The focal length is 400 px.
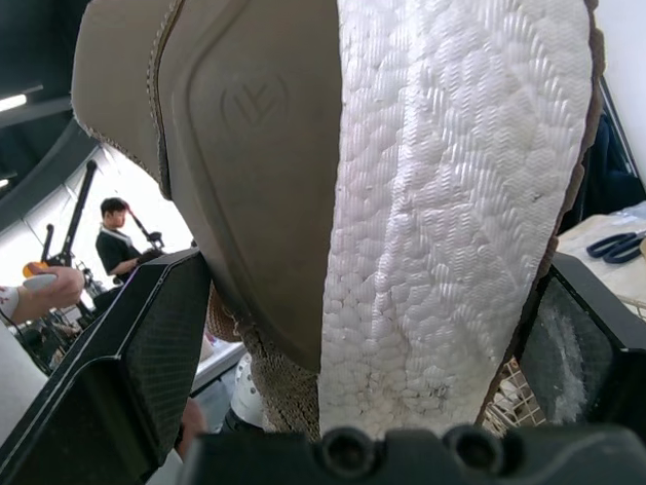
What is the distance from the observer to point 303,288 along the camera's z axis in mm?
85

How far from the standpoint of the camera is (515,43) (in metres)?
0.061

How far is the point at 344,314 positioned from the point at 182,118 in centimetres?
4.9

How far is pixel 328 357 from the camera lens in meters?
0.077

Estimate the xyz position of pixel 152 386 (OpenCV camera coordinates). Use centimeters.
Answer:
(-2.9, 2.4, 6.7)

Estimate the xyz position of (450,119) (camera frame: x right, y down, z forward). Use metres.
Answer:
(0.020, -0.019, 0.062)

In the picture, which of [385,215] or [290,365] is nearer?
[385,215]

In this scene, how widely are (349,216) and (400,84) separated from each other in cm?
2.2

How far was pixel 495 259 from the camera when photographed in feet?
0.227

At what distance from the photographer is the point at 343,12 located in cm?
6.7

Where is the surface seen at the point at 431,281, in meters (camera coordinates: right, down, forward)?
(0.018, 0.007, 0.068)

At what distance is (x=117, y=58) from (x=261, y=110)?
0.140 feet

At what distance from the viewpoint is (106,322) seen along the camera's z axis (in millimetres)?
66

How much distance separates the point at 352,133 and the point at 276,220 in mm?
26

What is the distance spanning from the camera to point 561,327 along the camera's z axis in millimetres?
70

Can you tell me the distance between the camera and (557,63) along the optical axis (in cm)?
6.2

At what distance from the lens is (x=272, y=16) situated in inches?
2.94

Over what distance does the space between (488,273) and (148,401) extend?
62 mm

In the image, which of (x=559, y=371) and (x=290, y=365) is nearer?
(x=559, y=371)

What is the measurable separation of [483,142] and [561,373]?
0.044 metres
